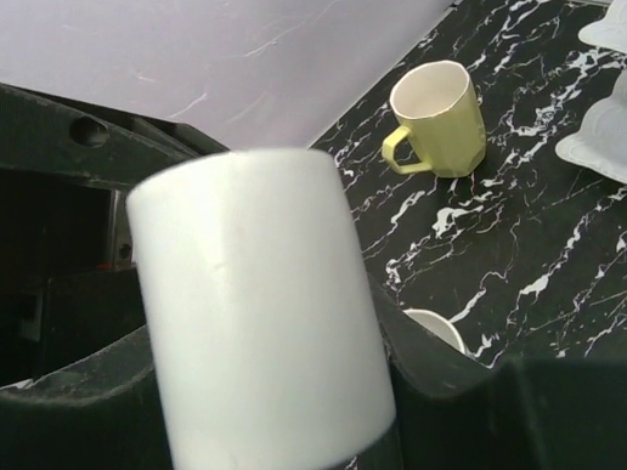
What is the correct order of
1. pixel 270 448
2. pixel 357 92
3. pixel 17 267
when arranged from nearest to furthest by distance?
pixel 270 448 → pixel 17 267 → pixel 357 92

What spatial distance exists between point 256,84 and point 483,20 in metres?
0.332

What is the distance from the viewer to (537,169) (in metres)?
0.551

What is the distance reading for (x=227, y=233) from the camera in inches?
3.26

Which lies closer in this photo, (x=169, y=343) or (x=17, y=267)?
(x=169, y=343)

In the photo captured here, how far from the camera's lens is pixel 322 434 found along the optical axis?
0.257 ft

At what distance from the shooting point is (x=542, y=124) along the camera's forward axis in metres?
0.581

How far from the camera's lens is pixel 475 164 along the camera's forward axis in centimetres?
58.1

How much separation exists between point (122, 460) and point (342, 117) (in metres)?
0.723

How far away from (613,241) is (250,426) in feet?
1.581

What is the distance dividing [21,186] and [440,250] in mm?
460

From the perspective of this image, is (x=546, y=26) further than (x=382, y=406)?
Yes

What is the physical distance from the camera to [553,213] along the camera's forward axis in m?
0.513

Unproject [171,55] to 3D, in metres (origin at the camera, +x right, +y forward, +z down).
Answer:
(-0.174, 0.640, -0.221)

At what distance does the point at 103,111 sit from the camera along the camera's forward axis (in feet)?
0.538

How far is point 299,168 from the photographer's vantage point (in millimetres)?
90

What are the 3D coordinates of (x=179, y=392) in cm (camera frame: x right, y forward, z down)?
(-2.0, 8.1, 2.4)

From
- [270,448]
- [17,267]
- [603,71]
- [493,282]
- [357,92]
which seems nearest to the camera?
[270,448]

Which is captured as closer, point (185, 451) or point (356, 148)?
point (185, 451)

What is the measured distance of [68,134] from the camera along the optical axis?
140mm

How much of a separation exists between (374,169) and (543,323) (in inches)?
11.33

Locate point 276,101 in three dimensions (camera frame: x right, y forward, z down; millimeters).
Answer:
(-53, 751, -192)

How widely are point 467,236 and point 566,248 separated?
0.318ft
